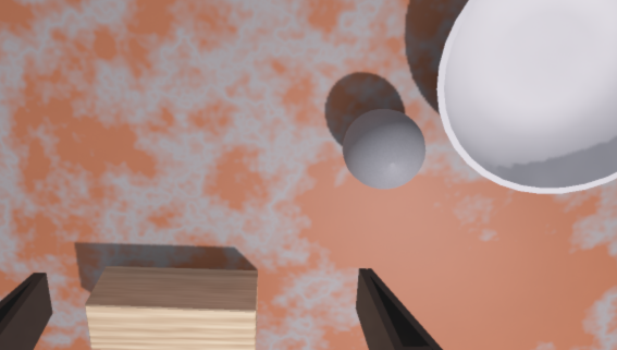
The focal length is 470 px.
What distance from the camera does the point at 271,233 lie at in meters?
0.279

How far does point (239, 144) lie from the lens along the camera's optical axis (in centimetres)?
25.4

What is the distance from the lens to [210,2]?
0.728 feet

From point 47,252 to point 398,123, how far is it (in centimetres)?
22.0

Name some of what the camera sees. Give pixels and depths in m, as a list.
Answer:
- ball [383, 148]: 0.219 m
- bowl [579, 59]: 0.243 m
- block [174, 310]: 0.253 m

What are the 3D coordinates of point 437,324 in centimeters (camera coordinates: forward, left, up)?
(31.3, -8.0, -9.3)

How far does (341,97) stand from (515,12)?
90mm

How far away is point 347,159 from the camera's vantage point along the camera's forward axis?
0.232 meters

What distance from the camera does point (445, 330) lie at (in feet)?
1.036

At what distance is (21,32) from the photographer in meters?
0.221

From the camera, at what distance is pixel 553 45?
0.239 metres

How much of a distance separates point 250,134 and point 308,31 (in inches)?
2.46

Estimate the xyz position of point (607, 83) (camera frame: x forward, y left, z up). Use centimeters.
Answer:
(24.8, -14.6, 4.6)

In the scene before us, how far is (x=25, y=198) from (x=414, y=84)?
22.8 cm

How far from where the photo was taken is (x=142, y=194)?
0.263 metres
